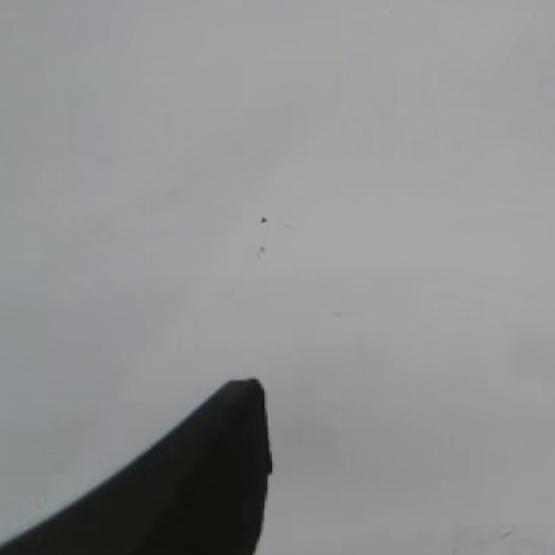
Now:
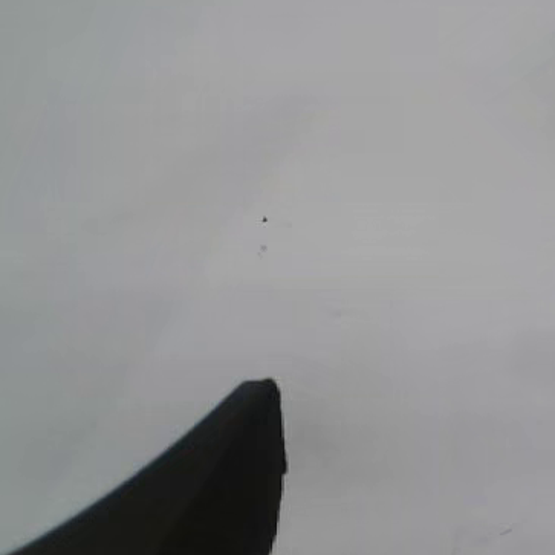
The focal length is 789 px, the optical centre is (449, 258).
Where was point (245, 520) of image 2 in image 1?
on the gripper
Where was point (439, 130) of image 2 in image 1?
[439, 130]
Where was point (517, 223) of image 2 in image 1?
[517, 223]
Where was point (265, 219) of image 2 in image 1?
[263, 220]
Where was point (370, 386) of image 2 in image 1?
[369, 386]
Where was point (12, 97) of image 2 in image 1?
[10, 95]
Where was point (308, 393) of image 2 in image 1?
[306, 394]
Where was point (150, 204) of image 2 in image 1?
[148, 203]
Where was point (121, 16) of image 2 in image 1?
[120, 14]
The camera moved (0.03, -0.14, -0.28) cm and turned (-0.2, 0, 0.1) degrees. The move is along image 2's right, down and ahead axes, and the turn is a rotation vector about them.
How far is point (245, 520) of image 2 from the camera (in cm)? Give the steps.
In image 1: it moves with the camera, so can't triangulate
Estimated depth ≈ 10.4 cm
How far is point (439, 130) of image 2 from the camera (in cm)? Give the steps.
In image 1: (439, 130)
Lens distortion: small
With the camera's turn undone = (439, 130) rotated by (0.2, 0, -0.1) degrees = (439, 127)
Shift in y = 127 − 130 = -3 px, too small to triangulate
Estimated depth ≈ 47.0 cm
